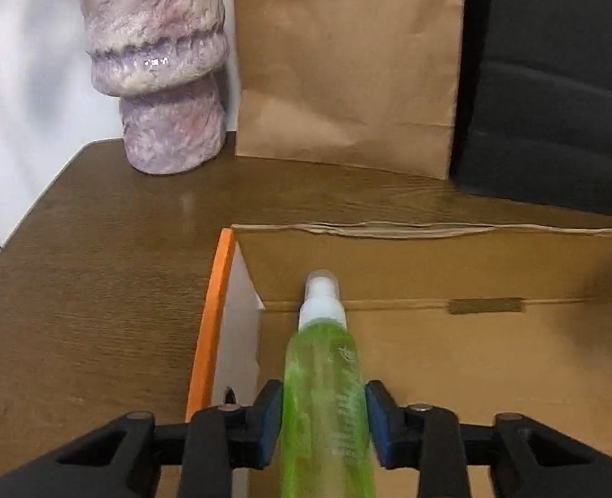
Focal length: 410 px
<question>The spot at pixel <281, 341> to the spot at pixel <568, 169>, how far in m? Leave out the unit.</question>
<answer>0.301</answer>
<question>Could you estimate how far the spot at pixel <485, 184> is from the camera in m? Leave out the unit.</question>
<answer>0.352</answer>
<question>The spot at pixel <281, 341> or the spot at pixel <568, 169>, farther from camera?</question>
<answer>spot at pixel <568, 169></answer>
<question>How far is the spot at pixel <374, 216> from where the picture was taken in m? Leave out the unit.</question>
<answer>0.335</answer>
